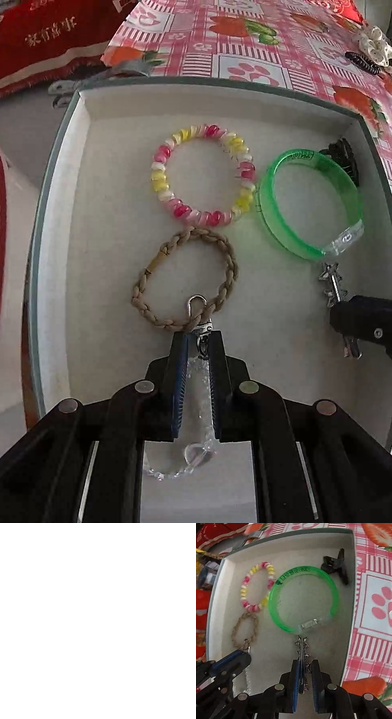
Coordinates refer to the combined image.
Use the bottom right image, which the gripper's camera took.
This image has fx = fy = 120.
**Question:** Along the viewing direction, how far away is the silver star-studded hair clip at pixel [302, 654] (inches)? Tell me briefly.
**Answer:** Somewhere near 4.8 in.

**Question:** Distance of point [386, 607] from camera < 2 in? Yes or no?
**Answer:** no

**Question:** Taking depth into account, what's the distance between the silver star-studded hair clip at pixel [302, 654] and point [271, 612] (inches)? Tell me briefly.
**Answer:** roughly 2.3 in

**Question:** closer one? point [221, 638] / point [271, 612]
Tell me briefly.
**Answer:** Point [271, 612], it seems.

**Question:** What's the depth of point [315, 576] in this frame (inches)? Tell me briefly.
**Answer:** Roughly 5.0 in.

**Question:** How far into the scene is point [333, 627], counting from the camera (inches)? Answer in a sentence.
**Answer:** It's about 4.6 in away.

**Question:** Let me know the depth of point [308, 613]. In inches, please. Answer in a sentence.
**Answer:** I'd estimate 5.0 in.

